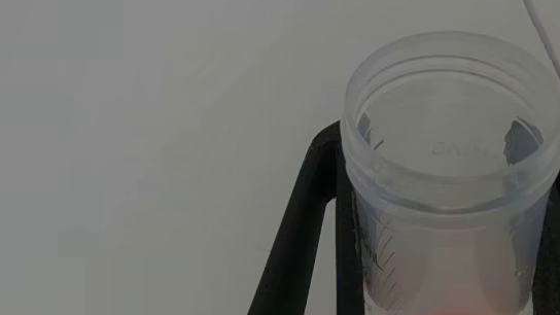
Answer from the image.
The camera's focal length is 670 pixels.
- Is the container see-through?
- Yes, it is.
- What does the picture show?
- A clear, open plastic container with graduation marks, next to black gripper-like parts against a plain grey-white background.
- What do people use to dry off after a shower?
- A towel.
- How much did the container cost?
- The photo can't tell.
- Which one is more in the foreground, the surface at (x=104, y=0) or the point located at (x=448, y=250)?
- The point located at (x=448, y=250) is closest.
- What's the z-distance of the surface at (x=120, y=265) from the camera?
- 0.279 meters, roughly.
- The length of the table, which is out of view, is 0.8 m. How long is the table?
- 0.8 m
